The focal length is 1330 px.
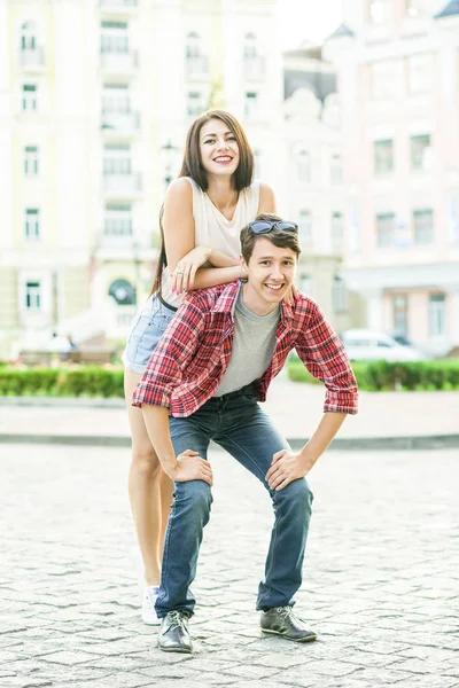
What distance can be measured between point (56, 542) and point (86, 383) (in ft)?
54.9

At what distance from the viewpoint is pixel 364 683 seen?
4.37 m

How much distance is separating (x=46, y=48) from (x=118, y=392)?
33538 mm

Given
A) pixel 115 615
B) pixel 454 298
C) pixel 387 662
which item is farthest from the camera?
pixel 454 298

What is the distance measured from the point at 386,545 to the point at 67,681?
356 centimetres

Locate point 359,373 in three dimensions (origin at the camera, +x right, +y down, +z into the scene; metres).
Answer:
(2.70, 0.61, 27.66)

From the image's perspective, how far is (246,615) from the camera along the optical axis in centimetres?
560

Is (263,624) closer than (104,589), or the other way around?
(263,624)

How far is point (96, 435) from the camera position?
51.1 feet

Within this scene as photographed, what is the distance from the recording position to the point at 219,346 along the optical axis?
16.0 feet

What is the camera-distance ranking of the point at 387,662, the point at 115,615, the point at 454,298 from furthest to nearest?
the point at 454,298
the point at 115,615
the point at 387,662

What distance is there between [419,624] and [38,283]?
5013 centimetres

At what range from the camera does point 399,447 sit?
48.4ft

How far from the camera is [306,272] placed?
5803 centimetres

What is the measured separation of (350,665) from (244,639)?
23.4 inches

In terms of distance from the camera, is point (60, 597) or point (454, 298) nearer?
point (60, 597)

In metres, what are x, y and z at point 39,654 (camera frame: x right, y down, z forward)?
(-0.69, 1.13, 4.86)

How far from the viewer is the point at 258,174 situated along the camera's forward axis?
56.6 meters

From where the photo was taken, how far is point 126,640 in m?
5.10

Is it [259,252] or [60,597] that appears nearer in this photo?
[259,252]

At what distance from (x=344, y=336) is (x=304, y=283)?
15.7m

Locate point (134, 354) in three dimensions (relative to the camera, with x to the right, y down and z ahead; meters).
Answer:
(-0.38, 0.04, 5.37)

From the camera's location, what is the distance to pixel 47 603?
5887 mm
